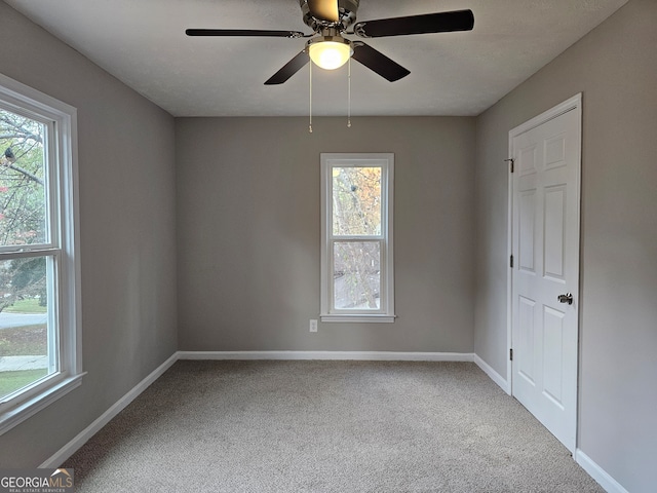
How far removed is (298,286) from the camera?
393 cm

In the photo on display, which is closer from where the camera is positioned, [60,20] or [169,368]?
[60,20]

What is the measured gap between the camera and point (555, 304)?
2.50 m

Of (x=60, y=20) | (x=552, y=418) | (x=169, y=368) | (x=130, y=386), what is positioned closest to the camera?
(x=60, y=20)

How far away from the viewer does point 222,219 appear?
12.8ft

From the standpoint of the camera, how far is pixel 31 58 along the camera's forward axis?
2.01m

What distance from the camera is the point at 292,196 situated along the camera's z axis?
3.89m

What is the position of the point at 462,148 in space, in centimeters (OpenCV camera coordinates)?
(133, -97, 384)

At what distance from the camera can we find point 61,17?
1.98 metres

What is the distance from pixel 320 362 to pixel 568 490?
2.29 m

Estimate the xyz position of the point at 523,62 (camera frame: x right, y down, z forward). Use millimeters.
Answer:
(1270, -1203, 2523)

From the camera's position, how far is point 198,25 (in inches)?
81.4

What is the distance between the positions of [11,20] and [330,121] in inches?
99.1

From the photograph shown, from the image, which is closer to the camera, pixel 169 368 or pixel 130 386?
pixel 130 386

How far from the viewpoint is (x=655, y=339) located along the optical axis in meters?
1.73

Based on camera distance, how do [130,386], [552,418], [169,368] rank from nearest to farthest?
[552,418] → [130,386] → [169,368]

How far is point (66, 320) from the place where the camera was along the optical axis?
2303 mm

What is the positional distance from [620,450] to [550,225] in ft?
4.32

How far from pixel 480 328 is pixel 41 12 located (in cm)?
396

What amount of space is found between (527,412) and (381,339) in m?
1.47

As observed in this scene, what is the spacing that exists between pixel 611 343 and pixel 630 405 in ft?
0.97

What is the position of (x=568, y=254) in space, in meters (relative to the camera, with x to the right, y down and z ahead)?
(1.46, 0.05, 2.35)

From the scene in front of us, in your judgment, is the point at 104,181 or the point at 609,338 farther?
the point at 104,181
